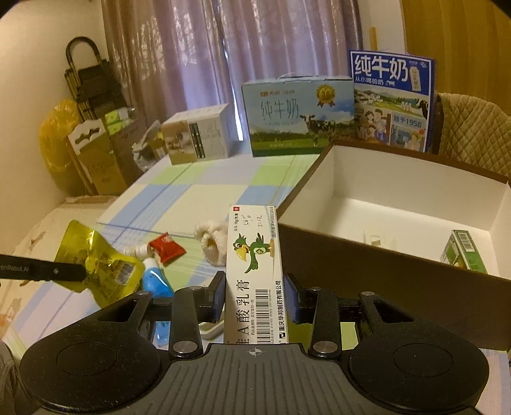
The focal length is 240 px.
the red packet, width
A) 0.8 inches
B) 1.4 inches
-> B)
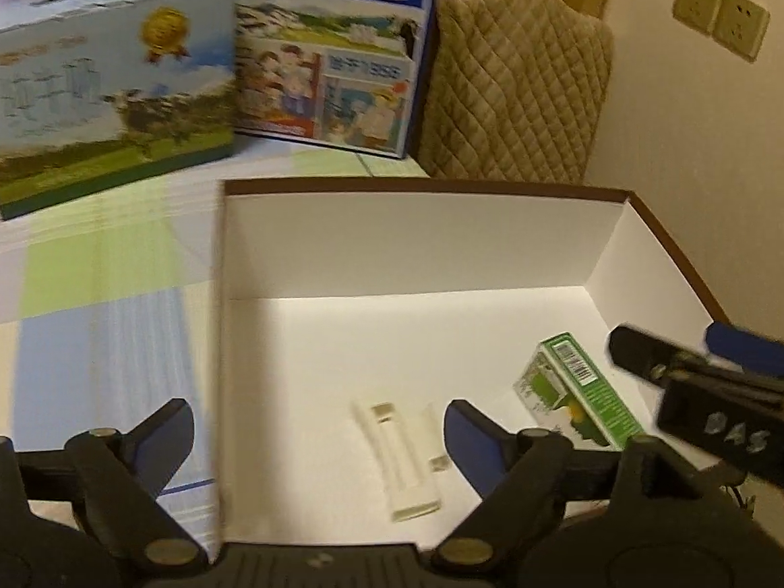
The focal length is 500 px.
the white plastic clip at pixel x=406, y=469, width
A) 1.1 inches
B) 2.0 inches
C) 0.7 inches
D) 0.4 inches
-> A)
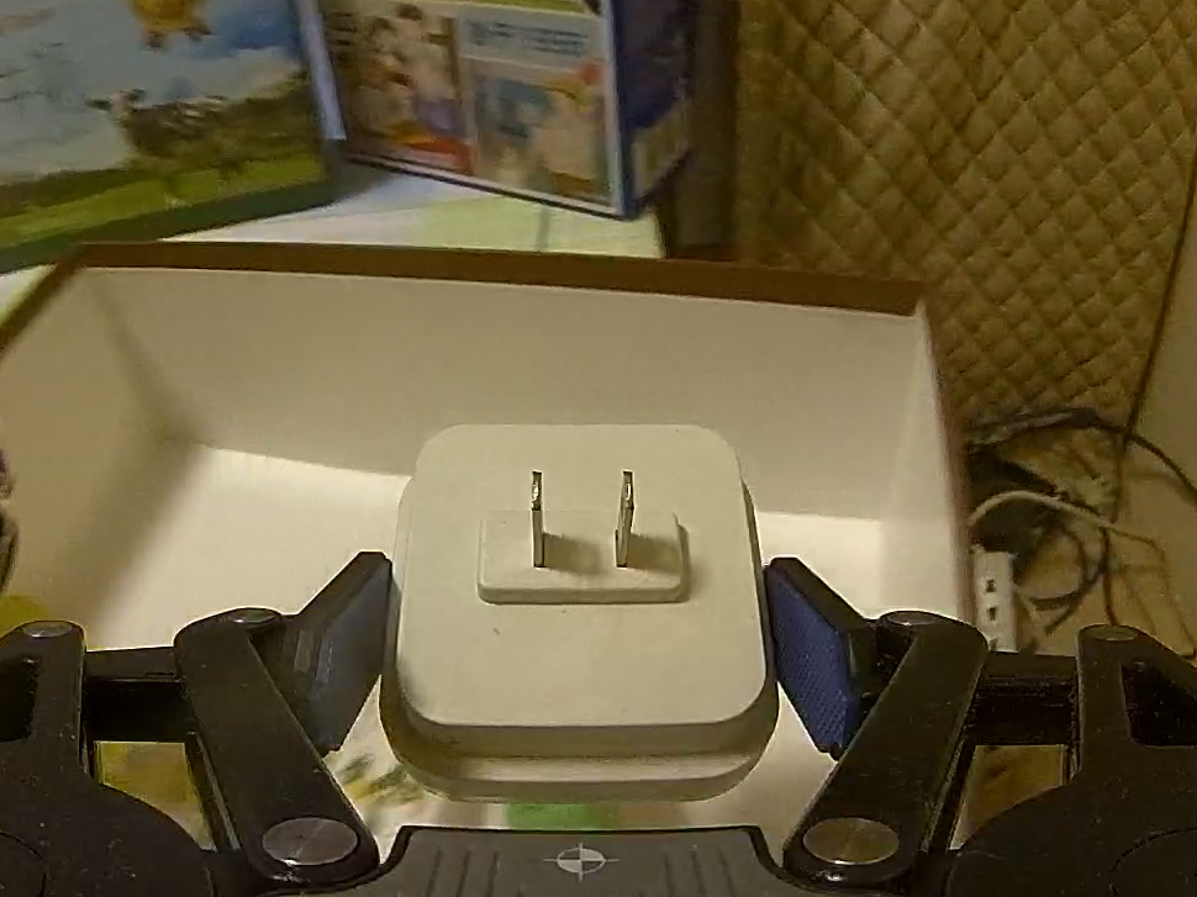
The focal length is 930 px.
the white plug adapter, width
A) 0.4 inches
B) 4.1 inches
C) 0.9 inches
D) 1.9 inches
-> D)
